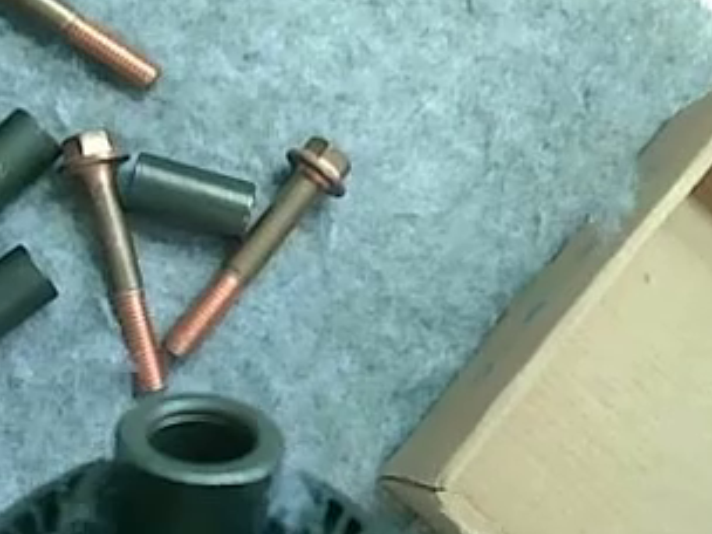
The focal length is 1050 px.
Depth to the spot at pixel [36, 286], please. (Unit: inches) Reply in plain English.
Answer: The spot at pixel [36, 286] appears at a camera distance of 10.9 in.
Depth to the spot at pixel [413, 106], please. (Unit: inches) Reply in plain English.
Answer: The spot at pixel [413, 106] appears at a camera distance of 12.8 in.
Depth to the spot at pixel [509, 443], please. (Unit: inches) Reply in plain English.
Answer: The spot at pixel [509, 443] appears at a camera distance of 12.5 in.
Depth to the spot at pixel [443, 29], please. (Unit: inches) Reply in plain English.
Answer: The spot at pixel [443, 29] appears at a camera distance of 13.1 in.
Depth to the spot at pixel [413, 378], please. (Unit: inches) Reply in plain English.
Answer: The spot at pixel [413, 378] appears at a camera distance of 12.3 in.
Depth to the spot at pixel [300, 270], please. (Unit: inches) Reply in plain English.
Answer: The spot at pixel [300, 270] appears at a camera distance of 12.2 in.
